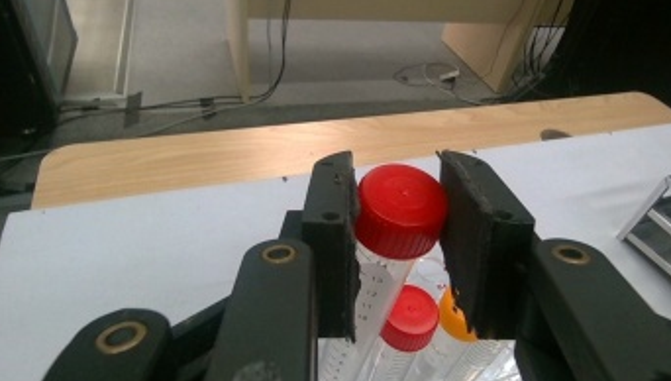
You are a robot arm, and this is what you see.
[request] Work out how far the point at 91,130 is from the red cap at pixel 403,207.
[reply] 1581 millimetres
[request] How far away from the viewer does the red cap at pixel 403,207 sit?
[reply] 103 millimetres
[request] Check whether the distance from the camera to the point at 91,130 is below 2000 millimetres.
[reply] yes
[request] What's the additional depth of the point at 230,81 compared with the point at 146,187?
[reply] 1391 millimetres
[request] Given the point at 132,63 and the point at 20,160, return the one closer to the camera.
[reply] the point at 20,160
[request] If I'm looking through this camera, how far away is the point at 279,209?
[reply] 348 millimetres
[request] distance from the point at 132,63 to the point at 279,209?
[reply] 1726 millimetres
